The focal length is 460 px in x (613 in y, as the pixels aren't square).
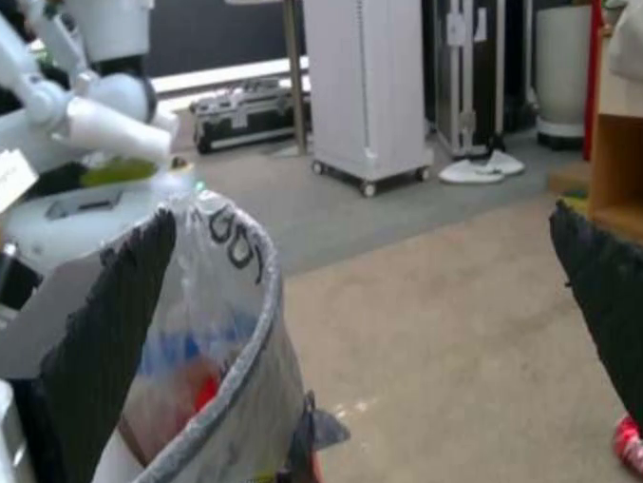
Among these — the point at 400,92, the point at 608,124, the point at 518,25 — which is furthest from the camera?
the point at 518,25

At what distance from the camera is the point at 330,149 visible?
6.872ft

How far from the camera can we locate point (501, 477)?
67.4 cm

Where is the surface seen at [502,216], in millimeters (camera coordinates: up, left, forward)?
(62, -596, 1508)

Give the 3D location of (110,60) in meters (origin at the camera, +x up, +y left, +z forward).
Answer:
(0.382, 0.592, 1.301)

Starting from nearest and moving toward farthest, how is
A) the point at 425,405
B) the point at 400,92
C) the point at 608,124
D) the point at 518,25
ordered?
the point at 425,405
the point at 608,124
the point at 400,92
the point at 518,25

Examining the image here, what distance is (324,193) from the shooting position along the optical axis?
2.00 meters

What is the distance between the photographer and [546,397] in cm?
79.7

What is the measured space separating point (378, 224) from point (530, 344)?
28.59 inches

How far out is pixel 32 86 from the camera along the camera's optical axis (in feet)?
3.65

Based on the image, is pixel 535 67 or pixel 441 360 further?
pixel 535 67

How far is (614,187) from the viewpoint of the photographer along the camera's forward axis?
4.121ft

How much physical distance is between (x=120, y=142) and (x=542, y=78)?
181.9 cm

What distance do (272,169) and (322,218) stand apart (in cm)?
85.4

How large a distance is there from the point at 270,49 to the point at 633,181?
4.86m

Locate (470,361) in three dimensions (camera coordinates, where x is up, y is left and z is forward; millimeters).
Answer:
(-176, -292, 903)

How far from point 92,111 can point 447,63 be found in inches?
60.31

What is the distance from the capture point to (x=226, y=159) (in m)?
2.82

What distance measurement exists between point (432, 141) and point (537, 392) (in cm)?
160.9

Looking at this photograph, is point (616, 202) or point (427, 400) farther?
point (616, 202)

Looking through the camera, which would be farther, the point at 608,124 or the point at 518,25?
the point at 518,25

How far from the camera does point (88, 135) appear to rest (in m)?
1.17

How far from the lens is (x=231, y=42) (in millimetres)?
5631
